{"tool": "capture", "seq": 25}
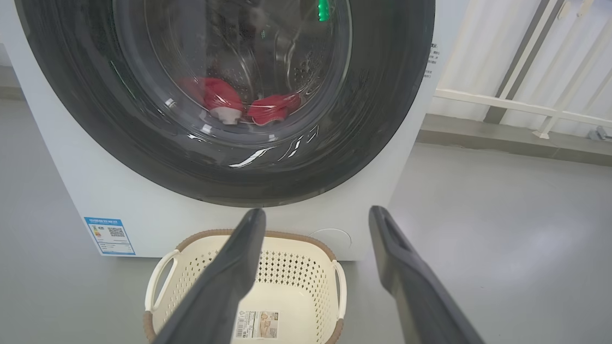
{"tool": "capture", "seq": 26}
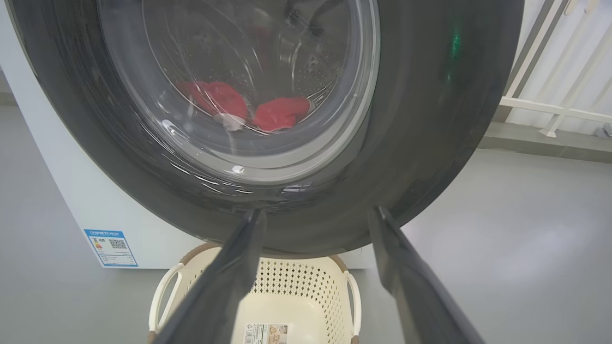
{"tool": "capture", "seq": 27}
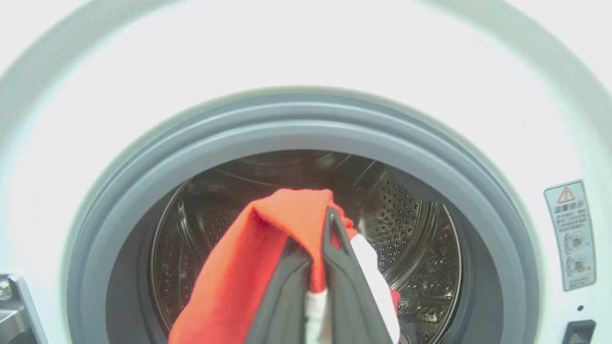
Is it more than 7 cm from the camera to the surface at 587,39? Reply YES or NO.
YES
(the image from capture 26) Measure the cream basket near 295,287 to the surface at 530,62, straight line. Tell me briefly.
Roughly 146.1 cm in a straight line.
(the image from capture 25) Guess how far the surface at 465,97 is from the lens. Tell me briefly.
Depth: 132.1 cm.
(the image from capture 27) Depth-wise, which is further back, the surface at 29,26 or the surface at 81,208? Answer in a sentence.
The surface at 81,208 is more distant.
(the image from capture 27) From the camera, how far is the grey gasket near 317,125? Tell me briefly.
About 14.0 cm.
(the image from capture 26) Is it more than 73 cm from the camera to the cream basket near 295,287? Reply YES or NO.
NO
